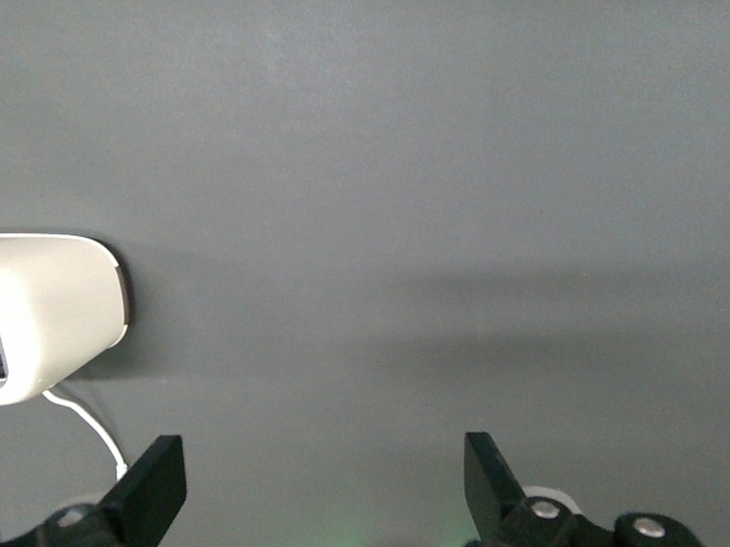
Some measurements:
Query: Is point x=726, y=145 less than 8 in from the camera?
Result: no
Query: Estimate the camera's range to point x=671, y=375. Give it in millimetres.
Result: about 545 mm
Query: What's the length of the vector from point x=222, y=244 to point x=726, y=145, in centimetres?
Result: about 52.8 cm
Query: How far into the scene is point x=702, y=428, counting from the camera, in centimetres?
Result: about 55.9 cm
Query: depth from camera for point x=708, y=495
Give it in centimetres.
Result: about 58.0 cm
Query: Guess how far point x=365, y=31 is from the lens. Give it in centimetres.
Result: about 47.2 cm
